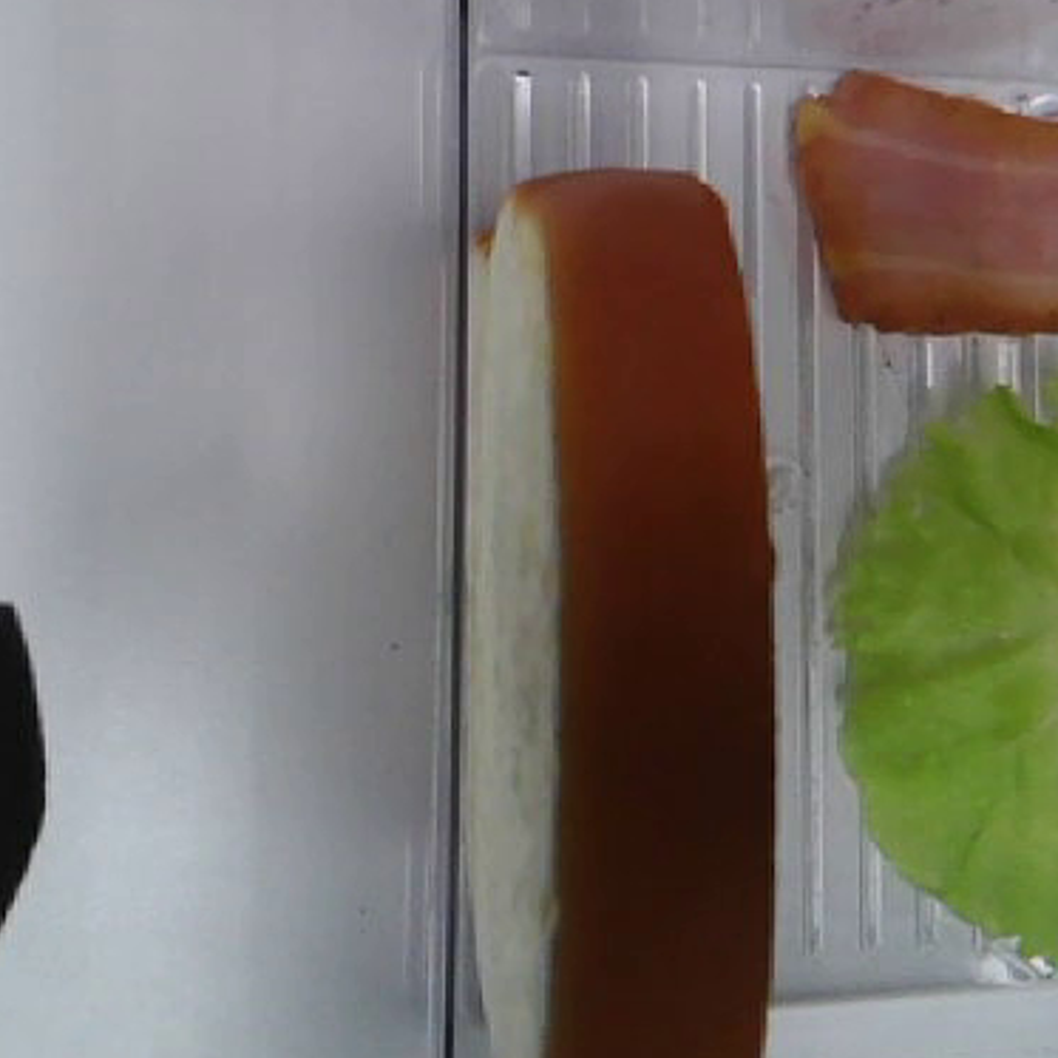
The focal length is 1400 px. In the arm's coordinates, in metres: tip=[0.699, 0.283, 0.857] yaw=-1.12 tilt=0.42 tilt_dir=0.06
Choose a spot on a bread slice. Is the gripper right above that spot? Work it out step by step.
Bread slice: at (622, 619)
Spot straight below the gripper: (600, 693)
Gap right in the image: about 0.002 m
Gap up in the image: about 0.007 m
Image right, in the arm's axes = (cos(yaw), sin(yaw)) = (cos(-1.12), sin(-1.12)) = (0.436, -0.900)
Image up, in the arm's axes = (-sin(yaw), cos(yaw)) = (0.900, 0.436)
Move = gap right * image right + gap up * image up = 0.002 * (0.436, -0.900) + 0.007 * (0.900, 0.436) = (0.007, 0.001) m
New position = tip + move = (0.699, 0.283) + (0.007, 0.001) = (0.706, 0.284) m
Distance to move = sqrt(0.007^2 + 0.001^2) = 0.007 m
Lined up (within 0.02 m)? 0.007 < 0.02, so yes
